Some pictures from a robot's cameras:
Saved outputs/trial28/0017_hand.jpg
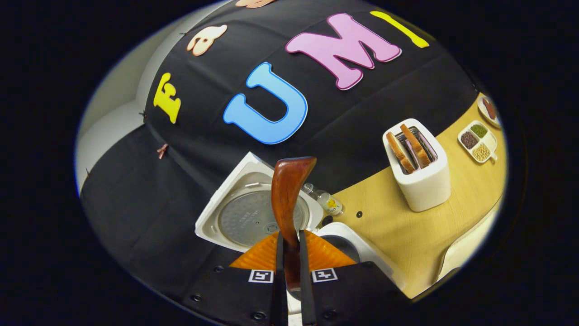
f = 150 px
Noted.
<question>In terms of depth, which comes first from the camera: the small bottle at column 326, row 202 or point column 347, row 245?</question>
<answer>Point column 347, row 245.</answer>
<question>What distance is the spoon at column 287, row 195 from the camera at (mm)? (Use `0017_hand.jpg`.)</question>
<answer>98 mm.</answer>
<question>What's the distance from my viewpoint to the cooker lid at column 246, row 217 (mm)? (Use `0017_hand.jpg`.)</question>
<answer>279 mm.</answer>
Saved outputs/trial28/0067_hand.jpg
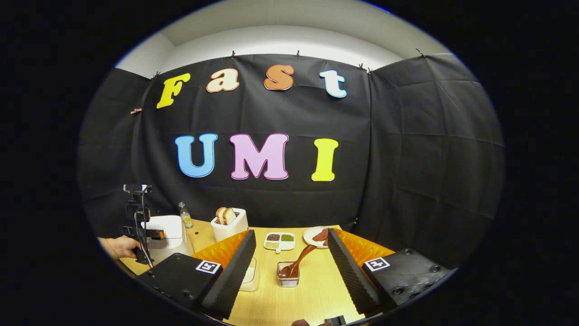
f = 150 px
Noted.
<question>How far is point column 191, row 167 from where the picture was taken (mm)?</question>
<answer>818 mm.</answer>
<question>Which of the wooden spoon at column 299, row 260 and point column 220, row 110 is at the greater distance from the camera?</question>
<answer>Point column 220, row 110.</answer>
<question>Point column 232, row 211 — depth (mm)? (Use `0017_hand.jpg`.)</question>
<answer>260 mm.</answer>
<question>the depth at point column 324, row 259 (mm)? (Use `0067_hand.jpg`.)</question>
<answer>510 mm.</answer>
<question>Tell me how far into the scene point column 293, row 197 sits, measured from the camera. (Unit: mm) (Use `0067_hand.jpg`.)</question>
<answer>930 mm.</answer>
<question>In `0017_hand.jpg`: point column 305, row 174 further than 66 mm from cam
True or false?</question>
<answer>True.</answer>
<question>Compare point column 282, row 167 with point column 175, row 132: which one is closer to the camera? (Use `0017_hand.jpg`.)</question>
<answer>Point column 282, row 167.</answer>
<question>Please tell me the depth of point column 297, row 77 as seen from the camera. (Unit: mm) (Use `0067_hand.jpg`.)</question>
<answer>852 mm.</answer>
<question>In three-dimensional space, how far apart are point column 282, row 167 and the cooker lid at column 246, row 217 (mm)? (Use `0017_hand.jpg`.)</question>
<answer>238 mm.</answer>
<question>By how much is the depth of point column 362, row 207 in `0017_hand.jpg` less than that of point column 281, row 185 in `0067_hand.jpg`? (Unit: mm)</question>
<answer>455 mm.</answer>
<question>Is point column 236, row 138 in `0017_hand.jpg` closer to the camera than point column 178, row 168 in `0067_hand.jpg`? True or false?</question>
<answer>True.</answer>
